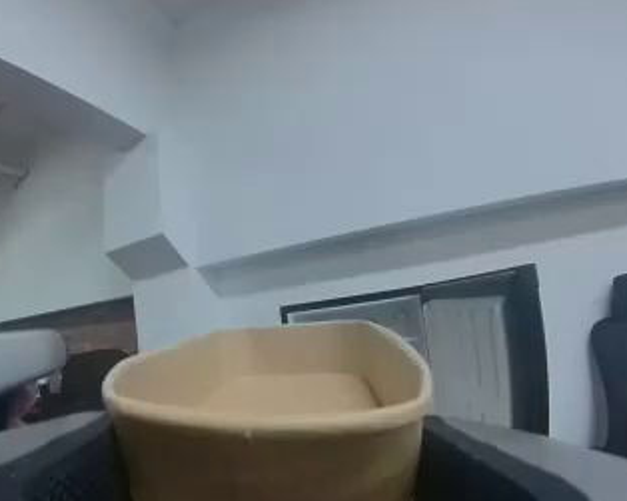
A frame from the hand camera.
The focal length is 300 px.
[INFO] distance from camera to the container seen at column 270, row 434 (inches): 2.2
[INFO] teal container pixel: teal container not found
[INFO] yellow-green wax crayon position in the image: can't see any yellow-green wax crayon
